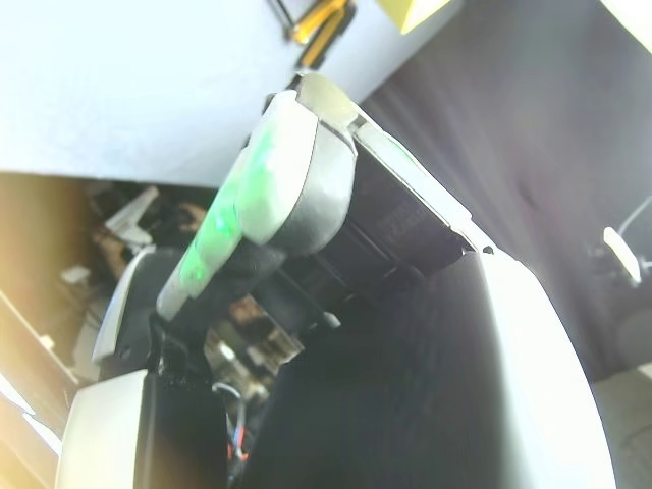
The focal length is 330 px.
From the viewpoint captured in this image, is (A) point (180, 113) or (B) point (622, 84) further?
(B) point (622, 84)

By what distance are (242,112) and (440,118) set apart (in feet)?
1.517

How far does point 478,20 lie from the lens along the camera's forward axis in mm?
628

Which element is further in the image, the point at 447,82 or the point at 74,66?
the point at 447,82

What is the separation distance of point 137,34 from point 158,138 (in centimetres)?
13.1

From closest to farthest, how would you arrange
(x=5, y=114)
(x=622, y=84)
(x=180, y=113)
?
(x=5, y=114)
(x=180, y=113)
(x=622, y=84)

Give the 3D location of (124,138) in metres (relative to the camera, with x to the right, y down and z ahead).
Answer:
(-0.218, -0.119, 0.324)

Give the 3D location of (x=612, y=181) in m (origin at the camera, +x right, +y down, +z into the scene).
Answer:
(0.480, -0.143, 0.604)

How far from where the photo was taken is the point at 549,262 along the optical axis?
2.331ft

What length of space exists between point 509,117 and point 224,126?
0.539m

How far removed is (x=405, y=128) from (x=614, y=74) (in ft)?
1.268

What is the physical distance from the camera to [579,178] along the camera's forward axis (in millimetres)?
631

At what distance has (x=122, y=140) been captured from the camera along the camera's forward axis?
1.067 ft

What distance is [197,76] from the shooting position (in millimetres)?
322

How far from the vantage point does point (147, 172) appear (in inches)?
15.70

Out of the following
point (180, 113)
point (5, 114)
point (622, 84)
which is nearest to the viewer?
point (5, 114)

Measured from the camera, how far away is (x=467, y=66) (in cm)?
66.6

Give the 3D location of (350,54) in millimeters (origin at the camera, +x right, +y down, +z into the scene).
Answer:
(3, -306, 498)

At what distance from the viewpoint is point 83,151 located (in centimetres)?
30.0

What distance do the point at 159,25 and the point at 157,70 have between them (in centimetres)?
4.4

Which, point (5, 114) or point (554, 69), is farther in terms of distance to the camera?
point (554, 69)

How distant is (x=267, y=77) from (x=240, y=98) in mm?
40

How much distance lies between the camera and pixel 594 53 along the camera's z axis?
551 mm
